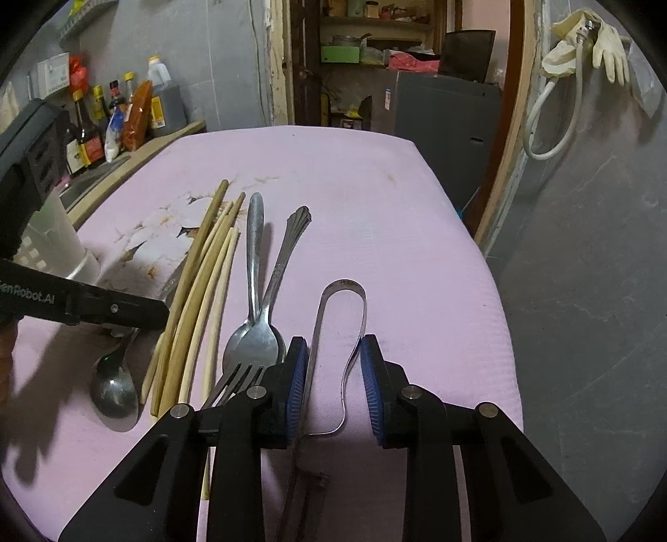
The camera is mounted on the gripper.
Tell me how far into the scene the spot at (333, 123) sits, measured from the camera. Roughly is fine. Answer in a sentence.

From the look of it, the spot at (333, 123) is 154 centimetres from the camera.

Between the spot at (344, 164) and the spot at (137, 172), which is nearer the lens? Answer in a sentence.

When the spot at (137, 172) and the spot at (344, 164) are compared by distance to the camera, the closer is the spot at (344, 164).

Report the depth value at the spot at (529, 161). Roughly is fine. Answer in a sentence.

The spot at (529, 161) has a depth from the camera of 55 centimetres.

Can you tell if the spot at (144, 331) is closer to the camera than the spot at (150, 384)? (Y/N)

N

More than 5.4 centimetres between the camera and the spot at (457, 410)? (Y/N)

Y

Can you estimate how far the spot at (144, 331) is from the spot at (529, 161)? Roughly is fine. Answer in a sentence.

The spot at (144, 331) lies at a distance from the spot at (529, 161) of about 94 centimetres.

